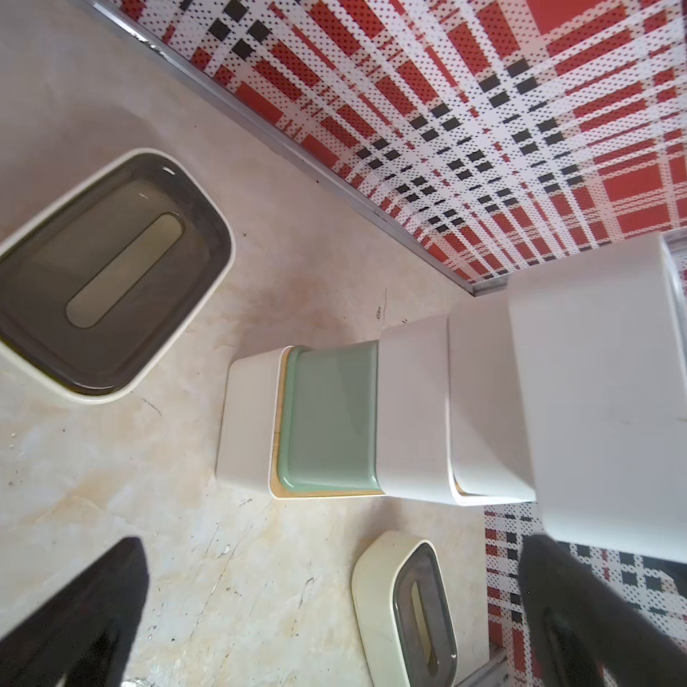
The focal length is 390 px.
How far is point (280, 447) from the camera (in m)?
0.339
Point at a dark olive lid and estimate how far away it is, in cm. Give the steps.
Location: (88, 294)
Endpoints: (25, 359), (197, 186)
Span in the image = sqrt((197 - 25)**2 + (359 - 186)**2) = 244 px
True span ~ 18.7 cm
Depth = focal length * true span / span in the image = 390 * 18.7 / 244 = 29.9 cm
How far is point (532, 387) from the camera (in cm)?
21.3
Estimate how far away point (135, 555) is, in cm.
9.1
